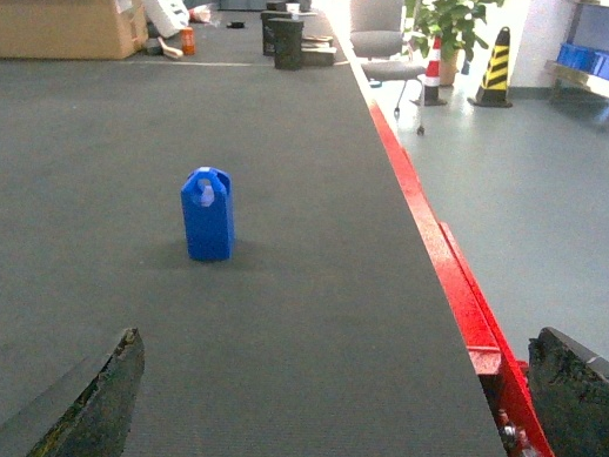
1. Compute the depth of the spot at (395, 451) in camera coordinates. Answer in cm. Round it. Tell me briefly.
Its depth is about 32 centimetres.
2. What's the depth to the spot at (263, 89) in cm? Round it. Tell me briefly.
Its depth is about 117 centimetres.
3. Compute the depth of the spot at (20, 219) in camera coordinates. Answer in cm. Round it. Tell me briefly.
Close to 58 centimetres.
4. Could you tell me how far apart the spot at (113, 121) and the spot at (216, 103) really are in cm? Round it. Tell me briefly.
roughly 23 centimetres
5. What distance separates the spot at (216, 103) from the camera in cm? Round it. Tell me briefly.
Around 106 centimetres.
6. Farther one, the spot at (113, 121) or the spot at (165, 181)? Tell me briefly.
The more distant is the spot at (113, 121).
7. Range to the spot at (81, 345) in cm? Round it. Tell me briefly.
It's roughly 39 centimetres from the lens.
